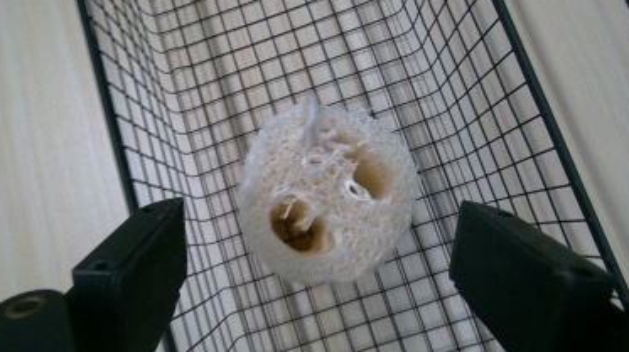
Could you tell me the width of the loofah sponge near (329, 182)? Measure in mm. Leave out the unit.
57

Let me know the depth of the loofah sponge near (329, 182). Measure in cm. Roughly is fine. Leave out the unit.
12

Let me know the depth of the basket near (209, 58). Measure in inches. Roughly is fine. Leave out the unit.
9

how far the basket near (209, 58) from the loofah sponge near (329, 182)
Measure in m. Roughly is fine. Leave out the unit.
0.14

